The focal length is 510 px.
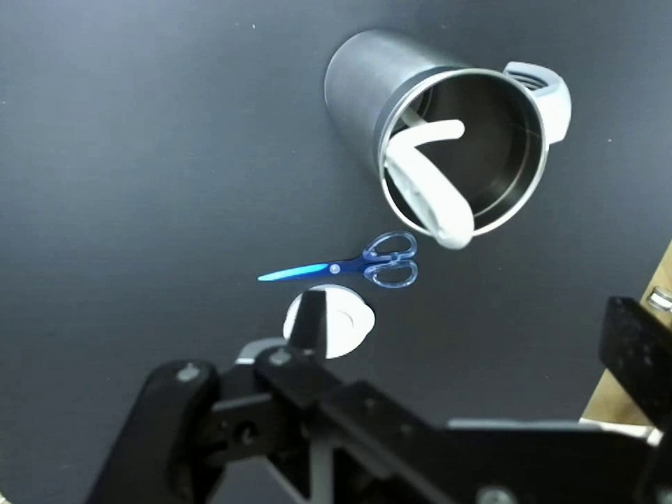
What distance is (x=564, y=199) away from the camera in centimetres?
51.7

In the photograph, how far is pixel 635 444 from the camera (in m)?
0.090

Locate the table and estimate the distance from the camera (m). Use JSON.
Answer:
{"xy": [164, 174], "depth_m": 0.464}

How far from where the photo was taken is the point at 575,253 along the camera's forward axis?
0.547m

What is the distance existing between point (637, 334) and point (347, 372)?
18.37 inches

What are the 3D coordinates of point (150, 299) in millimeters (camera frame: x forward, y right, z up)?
(515, -180, -46)

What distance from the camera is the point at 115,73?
0.425 meters

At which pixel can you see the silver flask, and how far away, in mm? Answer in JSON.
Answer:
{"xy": [367, 87], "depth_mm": 317}

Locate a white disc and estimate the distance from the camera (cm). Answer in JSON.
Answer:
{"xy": [347, 324], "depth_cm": 53.7}

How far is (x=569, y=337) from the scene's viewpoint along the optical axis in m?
0.598

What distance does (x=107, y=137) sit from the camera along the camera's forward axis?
17.54 inches

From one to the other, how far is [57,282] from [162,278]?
9.3cm

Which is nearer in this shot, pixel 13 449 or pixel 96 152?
pixel 96 152

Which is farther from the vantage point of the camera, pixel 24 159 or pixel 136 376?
pixel 136 376

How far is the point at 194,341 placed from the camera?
0.542 m

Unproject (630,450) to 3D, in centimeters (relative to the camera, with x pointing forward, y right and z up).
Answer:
(8.7, 5.2, -3.5)

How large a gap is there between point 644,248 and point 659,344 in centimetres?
50.4

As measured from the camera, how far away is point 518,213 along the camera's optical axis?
519mm

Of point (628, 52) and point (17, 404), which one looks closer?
point (628, 52)

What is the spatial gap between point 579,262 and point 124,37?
1.605 feet
